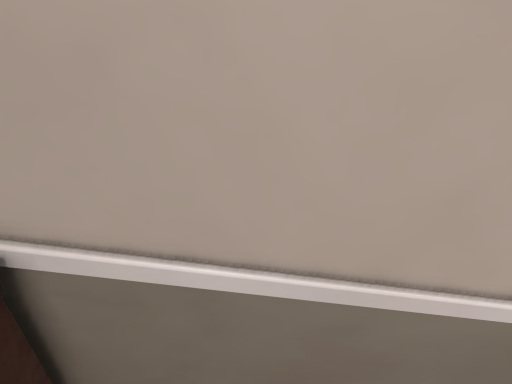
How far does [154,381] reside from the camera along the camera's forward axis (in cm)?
63.9

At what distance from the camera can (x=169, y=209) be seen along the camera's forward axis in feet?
1.088

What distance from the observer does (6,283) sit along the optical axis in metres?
0.419

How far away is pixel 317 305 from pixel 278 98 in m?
0.297

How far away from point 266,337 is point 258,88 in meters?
0.392

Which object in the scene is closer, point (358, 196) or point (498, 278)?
point (358, 196)

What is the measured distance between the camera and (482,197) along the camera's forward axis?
316mm

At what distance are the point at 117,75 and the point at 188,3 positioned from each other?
7.2cm

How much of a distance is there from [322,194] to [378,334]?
299 millimetres

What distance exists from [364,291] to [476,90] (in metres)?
0.247

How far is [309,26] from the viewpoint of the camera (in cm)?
21.8

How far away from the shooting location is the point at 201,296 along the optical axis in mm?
435

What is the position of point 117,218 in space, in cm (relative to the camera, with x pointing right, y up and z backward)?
(-13.7, -2.6, -34.1)

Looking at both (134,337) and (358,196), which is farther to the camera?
(134,337)

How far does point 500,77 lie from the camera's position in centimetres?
23.9

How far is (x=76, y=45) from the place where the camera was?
0.747ft

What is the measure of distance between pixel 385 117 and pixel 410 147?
0.127 ft

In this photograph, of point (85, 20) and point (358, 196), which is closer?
point (85, 20)

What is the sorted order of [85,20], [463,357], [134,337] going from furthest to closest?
1. [463,357]
2. [134,337]
3. [85,20]

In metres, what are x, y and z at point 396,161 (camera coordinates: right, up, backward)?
(0.118, 0.026, -0.289)

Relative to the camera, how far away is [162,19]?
216 mm

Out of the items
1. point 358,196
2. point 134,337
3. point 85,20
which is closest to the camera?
point 85,20

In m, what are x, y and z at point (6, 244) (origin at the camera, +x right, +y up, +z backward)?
(-0.259, -0.054, -0.357)
